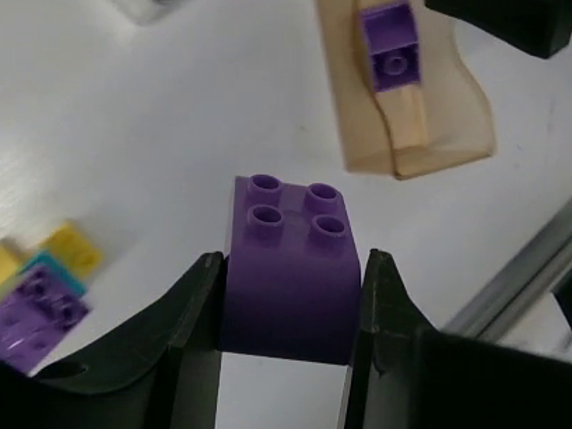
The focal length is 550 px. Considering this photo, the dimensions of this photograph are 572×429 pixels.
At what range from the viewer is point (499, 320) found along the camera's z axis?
449 millimetres

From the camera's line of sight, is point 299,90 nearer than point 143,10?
No

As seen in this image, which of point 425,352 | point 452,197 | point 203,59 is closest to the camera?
point 425,352

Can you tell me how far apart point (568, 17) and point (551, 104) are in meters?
0.252

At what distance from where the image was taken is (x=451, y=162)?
340 mm

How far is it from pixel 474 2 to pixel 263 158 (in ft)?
0.526

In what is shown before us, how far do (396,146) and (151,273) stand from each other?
0.635 feet

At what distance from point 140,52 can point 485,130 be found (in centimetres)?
22.1

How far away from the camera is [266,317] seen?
0.122 metres

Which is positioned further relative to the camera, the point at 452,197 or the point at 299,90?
the point at 452,197

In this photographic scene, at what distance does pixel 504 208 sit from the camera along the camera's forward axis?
443mm

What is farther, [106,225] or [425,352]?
[106,225]

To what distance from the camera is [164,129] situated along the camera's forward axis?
13.12 inches

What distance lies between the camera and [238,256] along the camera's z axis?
0.128m

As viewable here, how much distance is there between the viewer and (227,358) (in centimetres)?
8.1

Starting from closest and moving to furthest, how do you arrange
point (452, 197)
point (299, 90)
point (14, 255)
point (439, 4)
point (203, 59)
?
point (439, 4) → point (14, 255) → point (203, 59) → point (299, 90) → point (452, 197)

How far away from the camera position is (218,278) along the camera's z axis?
0.126 metres

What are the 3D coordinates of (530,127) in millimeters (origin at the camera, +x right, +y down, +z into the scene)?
(200, -71, 447)

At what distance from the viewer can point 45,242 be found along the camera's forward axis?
306 mm

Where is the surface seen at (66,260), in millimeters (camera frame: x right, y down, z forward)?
(-124, 26, 309)

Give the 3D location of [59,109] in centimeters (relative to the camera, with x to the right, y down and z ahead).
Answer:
(-12.9, -6.0, 31.0)

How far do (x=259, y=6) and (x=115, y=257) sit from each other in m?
0.182
